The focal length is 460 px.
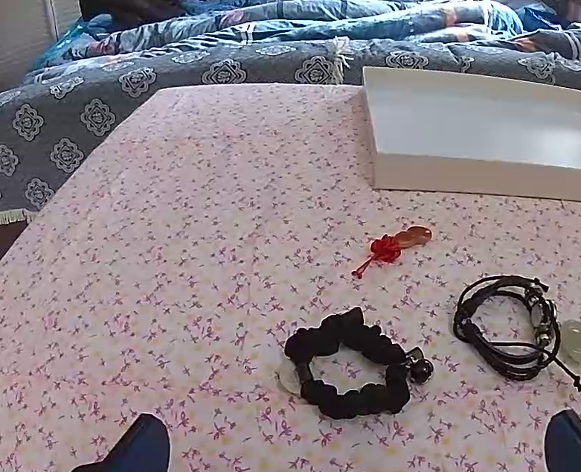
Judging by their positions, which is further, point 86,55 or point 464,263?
point 86,55

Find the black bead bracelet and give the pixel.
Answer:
(347, 365)

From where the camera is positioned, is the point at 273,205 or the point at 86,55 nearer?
the point at 273,205

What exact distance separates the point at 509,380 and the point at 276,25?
1477 millimetres

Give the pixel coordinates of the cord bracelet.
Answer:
[504, 327]

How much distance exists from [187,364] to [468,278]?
0.185 m

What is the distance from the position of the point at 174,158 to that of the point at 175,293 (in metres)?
0.192

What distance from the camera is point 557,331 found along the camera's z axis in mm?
222

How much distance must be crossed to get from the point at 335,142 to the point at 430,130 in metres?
0.103

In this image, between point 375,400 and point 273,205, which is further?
point 273,205

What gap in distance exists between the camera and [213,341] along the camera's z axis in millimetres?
257

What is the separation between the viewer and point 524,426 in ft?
0.647

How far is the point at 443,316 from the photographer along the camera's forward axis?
26.2 centimetres

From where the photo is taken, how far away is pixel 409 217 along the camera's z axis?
340mm

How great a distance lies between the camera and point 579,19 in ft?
5.244

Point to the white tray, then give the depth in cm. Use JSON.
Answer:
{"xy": [511, 184], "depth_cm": 35.4}

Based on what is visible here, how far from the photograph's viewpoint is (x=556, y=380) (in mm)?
215

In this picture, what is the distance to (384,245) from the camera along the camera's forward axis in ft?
0.981

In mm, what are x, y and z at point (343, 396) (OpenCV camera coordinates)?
(25, 77, 211)

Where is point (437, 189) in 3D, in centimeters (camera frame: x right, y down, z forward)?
(12.0, -4.0, 36.6)
